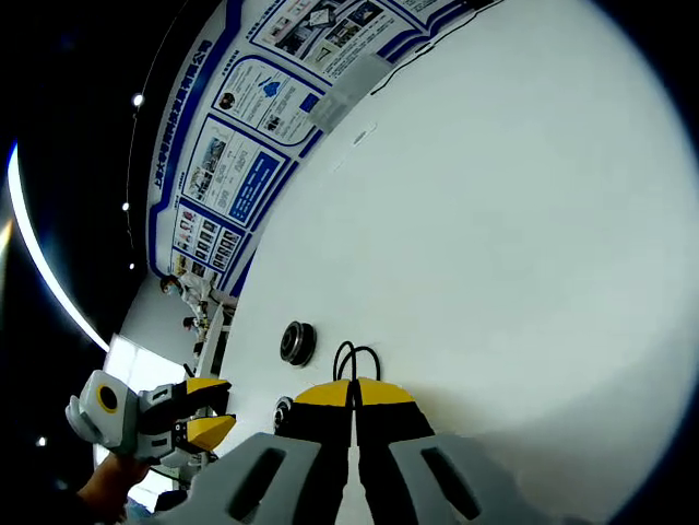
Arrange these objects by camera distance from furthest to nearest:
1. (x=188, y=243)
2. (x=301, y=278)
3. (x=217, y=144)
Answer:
(x=188, y=243) → (x=217, y=144) → (x=301, y=278)

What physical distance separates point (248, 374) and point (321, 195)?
1.189ft

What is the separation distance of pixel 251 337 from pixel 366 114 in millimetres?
609

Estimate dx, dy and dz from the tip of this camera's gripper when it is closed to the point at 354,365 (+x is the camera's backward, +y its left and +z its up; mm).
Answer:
(-11, 4, 2)

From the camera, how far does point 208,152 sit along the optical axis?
1881 millimetres

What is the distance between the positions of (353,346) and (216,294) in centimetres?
249.0

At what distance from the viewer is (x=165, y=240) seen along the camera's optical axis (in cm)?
274.4

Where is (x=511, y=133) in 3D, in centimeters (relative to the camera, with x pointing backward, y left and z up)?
(-11.5, -11.3, 9.8)

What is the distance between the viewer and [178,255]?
301.4cm

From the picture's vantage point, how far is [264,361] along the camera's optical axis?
0.970 feet

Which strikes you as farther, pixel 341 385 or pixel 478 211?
pixel 478 211

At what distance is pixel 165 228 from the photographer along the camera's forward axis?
2.571m

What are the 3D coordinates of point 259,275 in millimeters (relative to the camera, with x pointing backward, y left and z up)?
(-611, 265, -12)

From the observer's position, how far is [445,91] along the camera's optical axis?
0.223m

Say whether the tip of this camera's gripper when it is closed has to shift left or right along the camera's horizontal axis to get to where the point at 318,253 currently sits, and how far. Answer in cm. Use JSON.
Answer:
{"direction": "left", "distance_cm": 5.1}

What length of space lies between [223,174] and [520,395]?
9.174 feet

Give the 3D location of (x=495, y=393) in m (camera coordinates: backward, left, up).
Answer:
(-0.072, -0.058, -0.050)

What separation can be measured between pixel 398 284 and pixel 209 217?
3.149m

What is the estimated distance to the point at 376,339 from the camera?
0.146 m

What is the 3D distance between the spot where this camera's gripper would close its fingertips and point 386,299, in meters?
0.055

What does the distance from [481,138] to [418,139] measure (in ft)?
0.310

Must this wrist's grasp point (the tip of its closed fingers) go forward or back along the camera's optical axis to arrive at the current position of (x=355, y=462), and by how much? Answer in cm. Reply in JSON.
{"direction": "back", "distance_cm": 2.1}

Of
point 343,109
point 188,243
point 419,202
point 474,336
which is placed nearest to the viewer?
point 474,336

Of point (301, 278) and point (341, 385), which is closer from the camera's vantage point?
point (341, 385)

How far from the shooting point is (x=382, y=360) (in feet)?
0.435

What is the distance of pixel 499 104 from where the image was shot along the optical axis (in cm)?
13.3

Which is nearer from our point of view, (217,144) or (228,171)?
(217,144)
